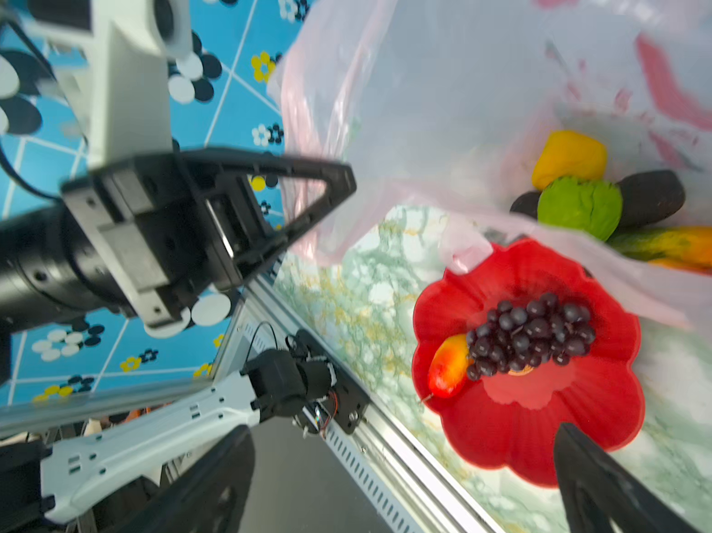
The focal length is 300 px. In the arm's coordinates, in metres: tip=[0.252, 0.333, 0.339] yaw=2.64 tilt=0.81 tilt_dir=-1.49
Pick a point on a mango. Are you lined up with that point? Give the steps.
Mango: pixel (692, 246)
Going straight down, the gripper lands at: (526, 362)
Gap right in the picture ~ 0.147 m
Gap up in the picture ~ 0.102 m
Picture right, in the arm's axes = (cos(yaw), sin(yaw)) = (cos(2.64), sin(2.64)) = (-0.877, 0.481)
Picture up, in the arm's axes = (-sin(yaw), cos(yaw)) = (-0.481, -0.877)
Move = gap right * picture right + gap up * picture up = 0.147 * (-0.877, 0.481) + 0.102 * (-0.481, -0.877) = (-0.178, -0.019) m
Goal = tip + move = (0.252, 0.333) + (-0.178, -0.019) = (0.074, 0.314) m
Length of the move = sqrt((-0.178)**2 + (-0.019)**2) = 0.179 m
Lined up (within 0.02 m)? 0.179 >= 0.02, so no
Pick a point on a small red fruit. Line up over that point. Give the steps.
Small red fruit: pixel (448, 366)
Going straight down, the gripper lands at: (526, 362)
Gap right in the picture ~ -0.090 m
Gap up in the picture ~ -0.009 m
Picture right, in the arm's axes = (cos(yaw), sin(yaw)) = (cos(2.64), sin(2.64)) = (-0.877, 0.481)
Picture up, in the arm's axes = (-sin(yaw), cos(yaw)) = (-0.481, -0.877)
Move = gap right * picture right + gap up * picture up = -0.090 * (-0.877, 0.481) + (-0.009) * (-0.481, -0.877) = (0.083, -0.035) m
Goal = tip + move = (0.252, 0.333) + (0.083, -0.035) = (0.335, 0.298) m
Length of the move = sqrt(0.083**2 + (-0.035)**2) = 0.090 m
Lined up before moving (within 0.02 m)? 0.090 >= 0.02, so no
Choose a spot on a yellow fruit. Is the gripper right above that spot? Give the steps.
Yellow fruit: pixel (568, 158)
Going straight down, the gripper lands at: (526, 362)
Gap right in the picture ~ 0.058 m
Gap up in the picture ~ 0.198 m
Picture right, in the arm's axes = (cos(yaw), sin(yaw)) = (cos(2.64), sin(2.64)) = (-0.877, 0.481)
Picture up, in the arm's axes = (-sin(yaw), cos(yaw)) = (-0.481, -0.877)
Move = gap right * picture right + gap up * picture up = 0.058 * (-0.877, 0.481) + 0.198 * (-0.481, -0.877) = (-0.146, -0.146) m
Goal = tip + move = (0.252, 0.333) + (-0.146, -0.146) = (0.106, 0.187) m
Length of the move = sqrt((-0.146)**2 + (-0.146)**2) = 0.206 m
Lined up (within 0.02 m)? 0.206 >= 0.02, so no
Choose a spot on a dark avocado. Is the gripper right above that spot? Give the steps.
Dark avocado: pixel (650, 195)
Going straight down, the gripper lands at: (526, 362)
Gap right in the picture ~ 0.121 m
Gap up in the picture ~ 0.150 m
Picture right, in the arm's axes = (cos(yaw), sin(yaw)) = (cos(2.64), sin(2.64)) = (-0.877, 0.481)
Picture up, in the arm's axes = (-sin(yaw), cos(yaw)) = (-0.481, -0.877)
Move = gap right * picture right + gap up * picture up = 0.121 * (-0.877, 0.481) + 0.150 * (-0.481, -0.877) = (-0.178, -0.073) m
Goal = tip + move = (0.252, 0.333) + (-0.178, -0.073) = (0.074, 0.260) m
Length of the move = sqrt((-0.178)**2 + (-0.073)**2) = 0.192 m
Lined up (within 0.02 m)? 0.192 >= 0.02, so no
